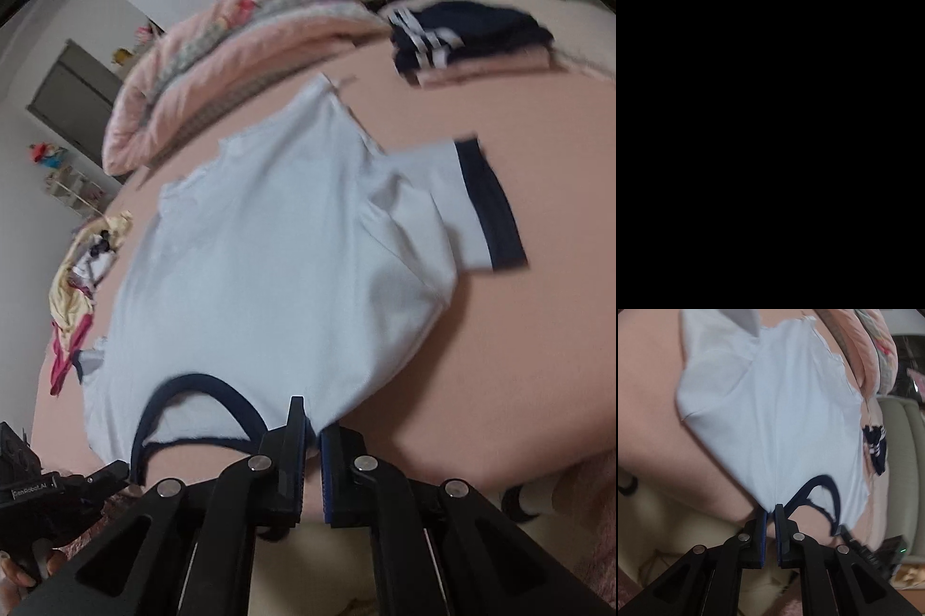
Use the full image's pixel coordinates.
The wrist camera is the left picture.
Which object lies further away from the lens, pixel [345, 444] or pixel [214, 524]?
pixel [345, 444]
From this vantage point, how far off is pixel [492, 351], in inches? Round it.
5
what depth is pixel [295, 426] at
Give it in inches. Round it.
4
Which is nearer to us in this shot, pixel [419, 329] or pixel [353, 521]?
pixel [353, 521]
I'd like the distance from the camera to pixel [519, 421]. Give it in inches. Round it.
4
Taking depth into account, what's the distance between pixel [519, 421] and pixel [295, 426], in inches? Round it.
4
